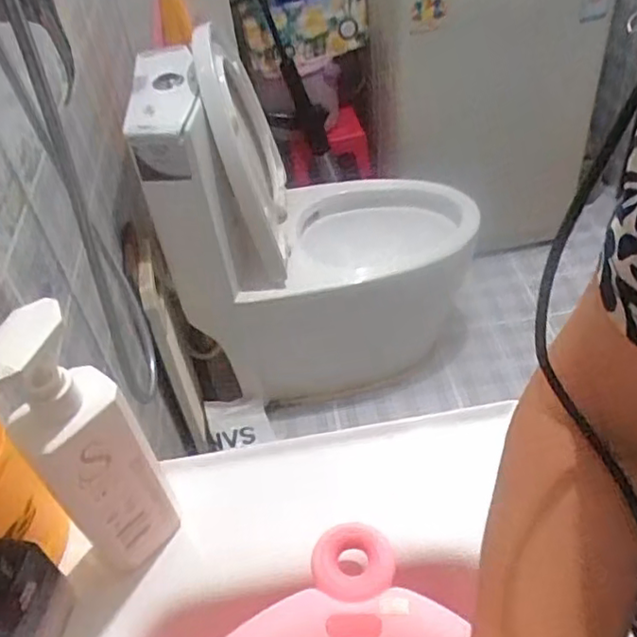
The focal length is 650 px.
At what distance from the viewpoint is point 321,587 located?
1.545 ft

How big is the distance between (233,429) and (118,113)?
739mm

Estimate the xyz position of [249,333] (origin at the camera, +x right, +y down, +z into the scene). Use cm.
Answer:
(-15.0, 3.2, 139.6)

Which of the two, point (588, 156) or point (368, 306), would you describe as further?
point (588, 156)

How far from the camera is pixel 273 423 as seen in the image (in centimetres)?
154.3

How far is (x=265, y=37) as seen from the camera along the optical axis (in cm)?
159.6

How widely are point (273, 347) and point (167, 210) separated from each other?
1.384 feet

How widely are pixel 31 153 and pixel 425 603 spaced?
694mm

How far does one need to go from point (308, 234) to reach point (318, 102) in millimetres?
468

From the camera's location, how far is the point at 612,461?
33.1 cm

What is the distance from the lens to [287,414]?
1581mm

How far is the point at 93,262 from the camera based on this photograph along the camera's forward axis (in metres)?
0.98

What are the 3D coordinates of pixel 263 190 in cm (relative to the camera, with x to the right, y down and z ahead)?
(-11.3, -26.1, 131.5)

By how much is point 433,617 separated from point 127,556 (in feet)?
0.77

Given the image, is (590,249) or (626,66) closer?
(626,66)

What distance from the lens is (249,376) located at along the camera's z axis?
4.977 ft

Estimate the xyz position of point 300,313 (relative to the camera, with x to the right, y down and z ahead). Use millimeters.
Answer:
(-39, -11, 1364)

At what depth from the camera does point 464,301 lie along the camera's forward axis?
1.67 m

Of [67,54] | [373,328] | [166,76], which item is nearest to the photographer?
[67,54]

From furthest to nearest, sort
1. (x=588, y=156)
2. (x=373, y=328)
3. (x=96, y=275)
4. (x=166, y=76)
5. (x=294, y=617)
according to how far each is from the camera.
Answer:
(x=588, y=156), (x=373, y=328), (x=166, y=76), (x=96, y=275), (x=294, y=617)

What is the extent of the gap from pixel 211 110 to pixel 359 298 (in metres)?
0.47

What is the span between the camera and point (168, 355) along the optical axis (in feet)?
4.41
